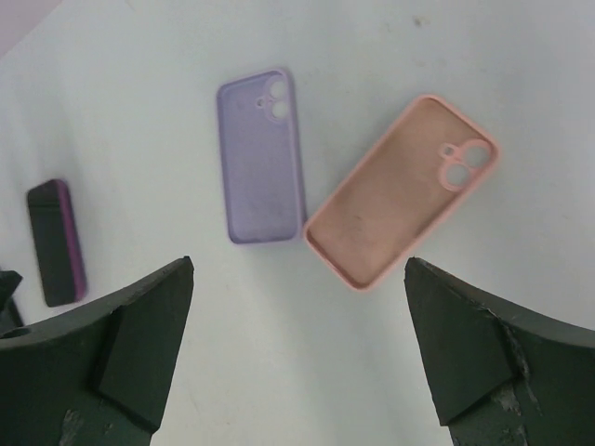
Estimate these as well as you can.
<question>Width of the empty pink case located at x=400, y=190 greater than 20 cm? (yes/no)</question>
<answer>no</answer>
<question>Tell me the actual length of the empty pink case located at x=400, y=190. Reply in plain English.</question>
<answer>I'd put the empty pink case located at x=400, y=190 at 15.1 cm.</answer>
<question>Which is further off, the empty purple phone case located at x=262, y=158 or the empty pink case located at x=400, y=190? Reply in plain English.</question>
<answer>The empty purple phone case is farther.</answer>
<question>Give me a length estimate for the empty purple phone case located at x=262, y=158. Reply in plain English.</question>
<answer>I'd put the empty purple phone case located at x=262, y=158 at 15.1 cm.</answer>
